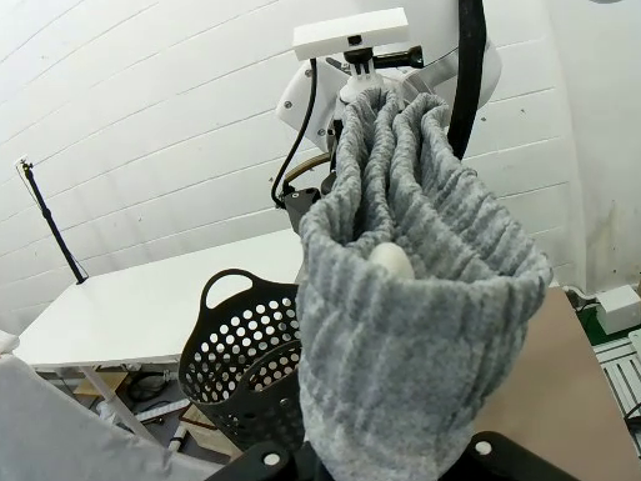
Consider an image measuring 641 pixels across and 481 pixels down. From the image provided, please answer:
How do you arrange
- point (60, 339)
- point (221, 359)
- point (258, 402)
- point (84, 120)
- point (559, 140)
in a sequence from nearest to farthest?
point (258, 402)
point (221, 359)
point (60, 339)
point (559, 140)
point (84, 120)

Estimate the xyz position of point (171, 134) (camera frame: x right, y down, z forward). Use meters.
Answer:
(-0.613, -0.438, 1.760)

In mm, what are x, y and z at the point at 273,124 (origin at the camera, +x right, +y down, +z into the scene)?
(-184, -448, 1699)

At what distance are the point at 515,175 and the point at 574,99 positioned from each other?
388mm

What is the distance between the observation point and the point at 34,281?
7.283 ft

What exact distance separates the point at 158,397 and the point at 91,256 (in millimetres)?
777

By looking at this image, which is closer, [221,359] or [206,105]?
[221,359]

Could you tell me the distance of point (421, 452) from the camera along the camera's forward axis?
0.262ft

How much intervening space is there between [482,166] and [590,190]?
475 mm

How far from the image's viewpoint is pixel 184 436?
186.2 centimetres

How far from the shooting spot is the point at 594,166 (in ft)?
5.103

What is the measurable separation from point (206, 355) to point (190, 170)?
1300mm

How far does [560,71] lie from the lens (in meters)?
1.441

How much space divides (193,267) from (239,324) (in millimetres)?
756

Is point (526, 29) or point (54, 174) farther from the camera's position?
point (54, 174)

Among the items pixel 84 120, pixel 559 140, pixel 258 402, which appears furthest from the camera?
pixel 84 120

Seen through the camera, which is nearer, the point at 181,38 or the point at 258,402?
the point at 258,402

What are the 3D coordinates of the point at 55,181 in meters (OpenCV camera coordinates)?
(-1.284, -0.287, 1.920)

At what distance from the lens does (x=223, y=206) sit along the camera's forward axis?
6.092 ft

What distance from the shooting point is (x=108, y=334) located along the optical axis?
3.890 feet

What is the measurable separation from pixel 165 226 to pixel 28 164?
674 millimetres

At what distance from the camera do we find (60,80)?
5.584ft

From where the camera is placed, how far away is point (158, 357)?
1.003 m
